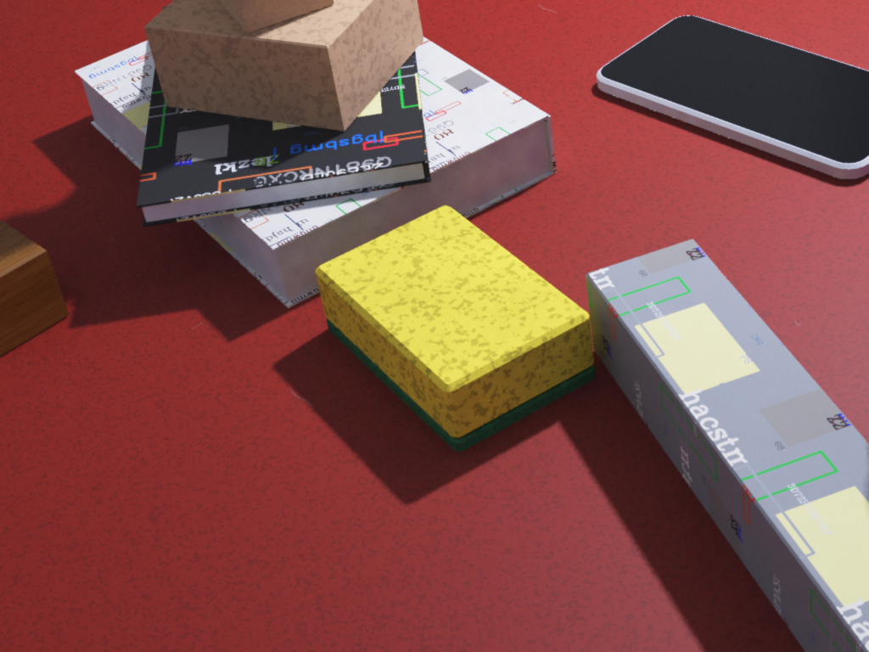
Measured from the camera, the phone at pixel column 750, row 92 is 0.749 metres away.
The range from the camera to the box at pixel column 283, row 59 is 0.698 metres.
From the lens, the sponge at pixel column 456, row 326 is about 0.609 metres away.
